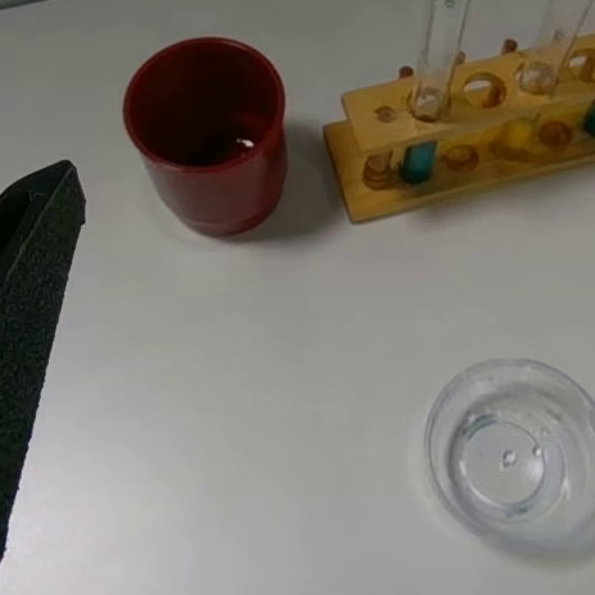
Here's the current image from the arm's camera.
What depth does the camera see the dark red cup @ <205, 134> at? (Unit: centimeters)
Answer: 49.6cm
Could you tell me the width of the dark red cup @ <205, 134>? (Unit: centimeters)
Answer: 8.2cm
